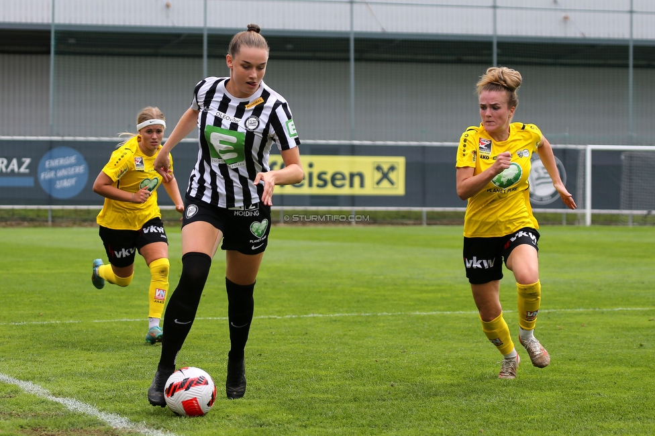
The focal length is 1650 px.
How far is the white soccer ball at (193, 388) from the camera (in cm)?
868.0
